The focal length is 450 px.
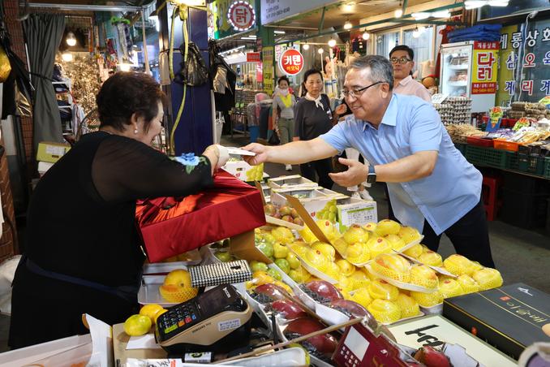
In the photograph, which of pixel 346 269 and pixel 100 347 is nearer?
pixel 100 347

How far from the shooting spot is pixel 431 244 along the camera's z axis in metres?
2.86

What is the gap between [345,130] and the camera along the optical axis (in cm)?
281

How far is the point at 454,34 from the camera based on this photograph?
830cm

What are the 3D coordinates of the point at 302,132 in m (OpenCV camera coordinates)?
(0.40, -0.73, 6.55)

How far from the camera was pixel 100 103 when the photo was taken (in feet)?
6.00

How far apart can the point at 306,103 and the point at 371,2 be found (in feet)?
13.9

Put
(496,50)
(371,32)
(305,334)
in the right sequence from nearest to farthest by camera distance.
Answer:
(305,334)
(496,50)
(371,32)

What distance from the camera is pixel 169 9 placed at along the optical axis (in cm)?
425

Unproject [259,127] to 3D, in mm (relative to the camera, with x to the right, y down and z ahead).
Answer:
(-441, -1548, 12664)

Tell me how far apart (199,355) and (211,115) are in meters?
3.67

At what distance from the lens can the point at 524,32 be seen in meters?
7.66

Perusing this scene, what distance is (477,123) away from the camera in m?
7.46

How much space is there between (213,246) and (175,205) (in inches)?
17.9

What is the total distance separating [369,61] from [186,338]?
1785mm

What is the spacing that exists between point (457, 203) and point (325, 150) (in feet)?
2.74

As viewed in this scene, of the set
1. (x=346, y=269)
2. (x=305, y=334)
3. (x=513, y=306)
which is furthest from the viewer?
(x=346, y=269)

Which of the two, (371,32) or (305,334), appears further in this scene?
(371,32)

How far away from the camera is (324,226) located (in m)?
2.51

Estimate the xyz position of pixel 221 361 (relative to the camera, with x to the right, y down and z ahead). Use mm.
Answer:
(-120, 397, 1014)

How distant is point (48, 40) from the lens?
20.5ft

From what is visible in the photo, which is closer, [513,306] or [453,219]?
[513,306]

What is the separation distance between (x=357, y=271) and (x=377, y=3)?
8.66 metres
